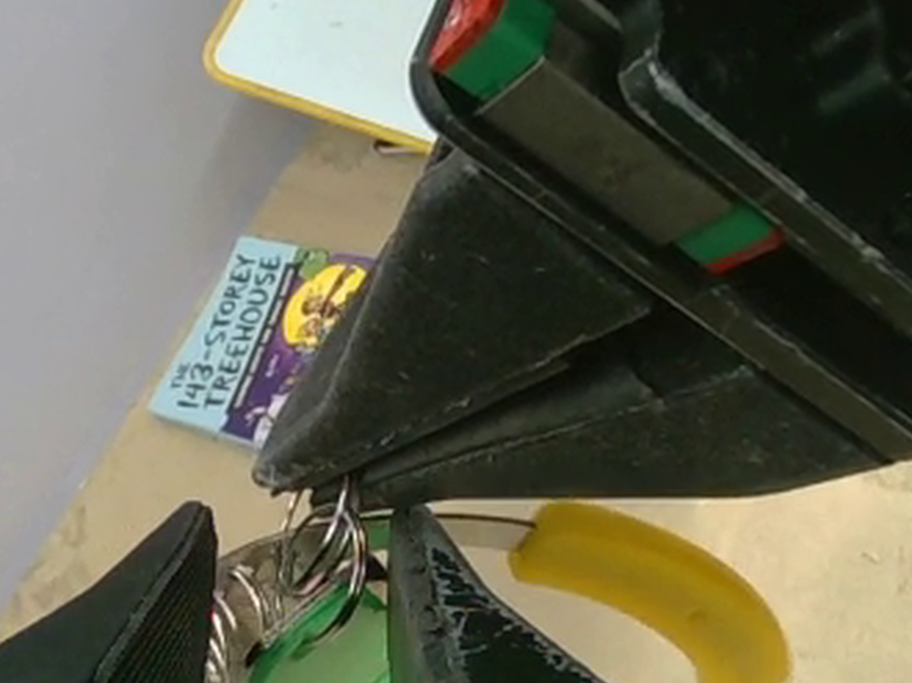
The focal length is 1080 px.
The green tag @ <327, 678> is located 0.9 in from the end effector's fingertips.
